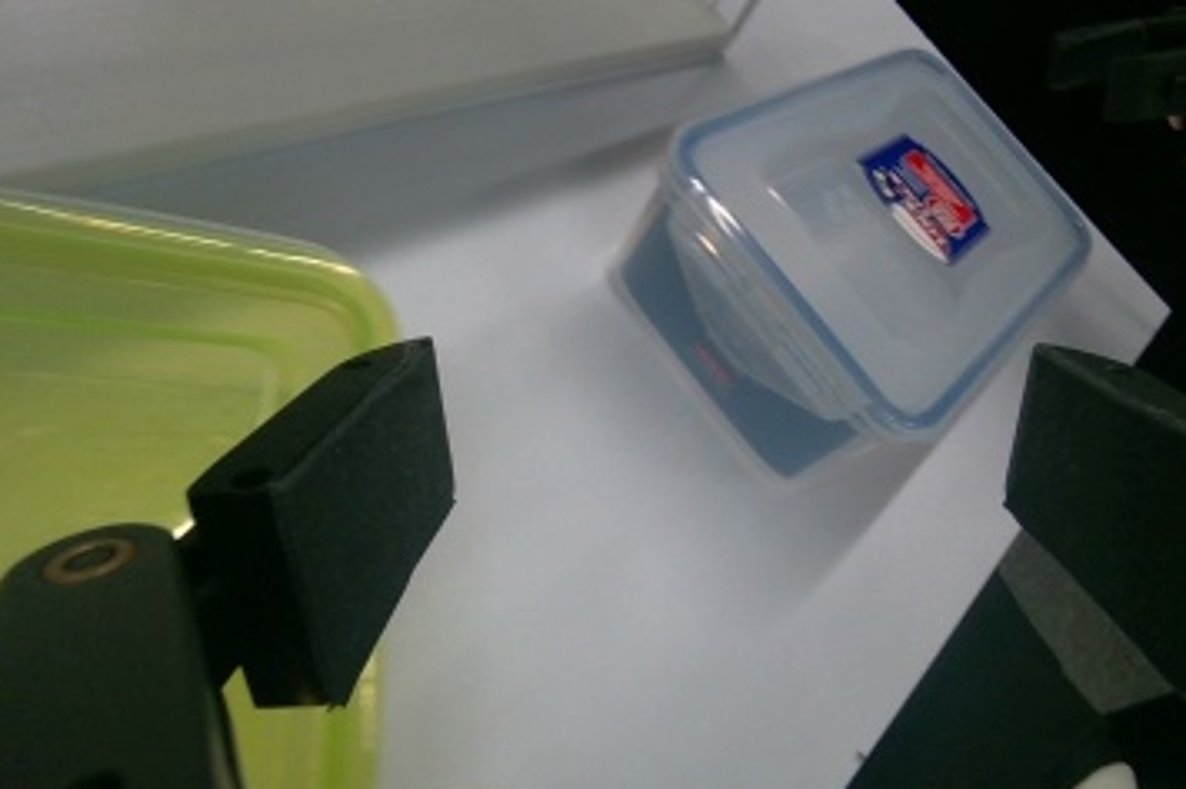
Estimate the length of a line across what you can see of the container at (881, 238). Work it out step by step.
Real span: about 12.1 cm
Edges: (734, 111), (991, 367)
Span in pixels = sqrt((991 - 734)^2 + (367 - 111)^2) = 363 px
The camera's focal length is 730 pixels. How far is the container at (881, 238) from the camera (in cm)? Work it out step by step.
Depth = focal length * real span / span in pixels = 730 * 12.1 / 363 = 24.3 cm
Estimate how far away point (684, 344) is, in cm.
25.7
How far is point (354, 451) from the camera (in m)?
0.08
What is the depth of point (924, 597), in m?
0.28
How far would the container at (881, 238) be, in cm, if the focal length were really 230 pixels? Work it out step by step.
Depth = focal length * real span / span in pixels = 230 * 12.1 / 363 = 7.7 cm
